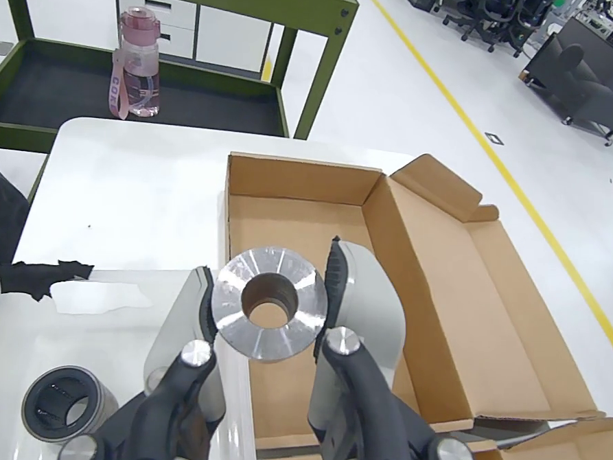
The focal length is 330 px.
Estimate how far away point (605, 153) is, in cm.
266.5
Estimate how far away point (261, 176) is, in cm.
42.7
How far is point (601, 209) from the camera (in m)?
2.042
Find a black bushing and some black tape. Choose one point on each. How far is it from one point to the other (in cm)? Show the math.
Black bushing: pixel (68, 402), depth ~ 27.2 cm
Black tape: pixel (40, 275), depth ~ 24.0 cm
Offset across the image ~ 10.8 cm
Depth offset = 27.2 - 24.0 = 3.2 cm
Total distance = sqrt(offset across the image**2 + depth offset**2) = sqrt(10.8**2 + 3.2**2) = 11.3 cm
